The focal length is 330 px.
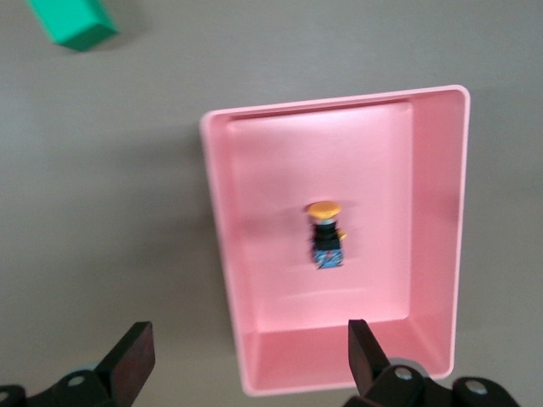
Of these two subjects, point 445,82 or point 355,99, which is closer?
point 355,99

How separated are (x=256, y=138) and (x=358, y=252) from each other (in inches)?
8.01

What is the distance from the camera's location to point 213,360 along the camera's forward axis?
492mm

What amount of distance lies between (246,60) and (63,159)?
25.6cm

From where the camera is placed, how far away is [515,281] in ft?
1.502

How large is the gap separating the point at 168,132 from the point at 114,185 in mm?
100

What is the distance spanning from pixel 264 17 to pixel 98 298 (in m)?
0.425

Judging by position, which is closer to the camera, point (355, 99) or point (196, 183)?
point (355, 99)

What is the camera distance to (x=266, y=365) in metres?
0.426

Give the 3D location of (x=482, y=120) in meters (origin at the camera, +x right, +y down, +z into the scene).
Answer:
(0.256, -0.100, 0.397)

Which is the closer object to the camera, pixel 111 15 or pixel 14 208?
pixel 111 15

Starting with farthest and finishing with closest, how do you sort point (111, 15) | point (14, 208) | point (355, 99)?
point (14, 208) > point (111, 15) > point (355, 99)

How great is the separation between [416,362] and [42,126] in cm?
53.9

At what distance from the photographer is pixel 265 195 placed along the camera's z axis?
0.421 meters

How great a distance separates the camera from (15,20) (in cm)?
36.6

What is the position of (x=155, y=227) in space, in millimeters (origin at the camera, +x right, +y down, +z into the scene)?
(-153, 32, 434)

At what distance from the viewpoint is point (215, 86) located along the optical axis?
386mm

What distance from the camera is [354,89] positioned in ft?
1.270

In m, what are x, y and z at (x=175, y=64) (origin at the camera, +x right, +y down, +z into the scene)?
(-0.110, -0.159, 0.379)

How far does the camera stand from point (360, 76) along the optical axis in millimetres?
383

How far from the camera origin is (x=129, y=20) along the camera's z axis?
0.366 metres

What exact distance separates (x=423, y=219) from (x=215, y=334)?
32.8cm

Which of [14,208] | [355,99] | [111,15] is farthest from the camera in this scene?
[14,208]
